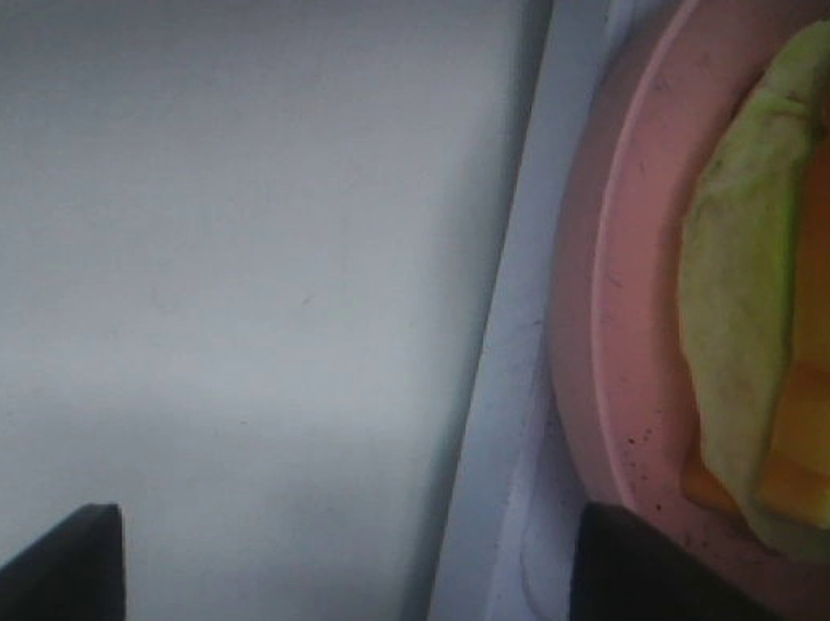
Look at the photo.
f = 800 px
Query: the 3d offset from hand to the pink plate seen at (676, 87) in hand frame
Result: 3.8 in to the right; 2.4 in up; 5.6 in forward.
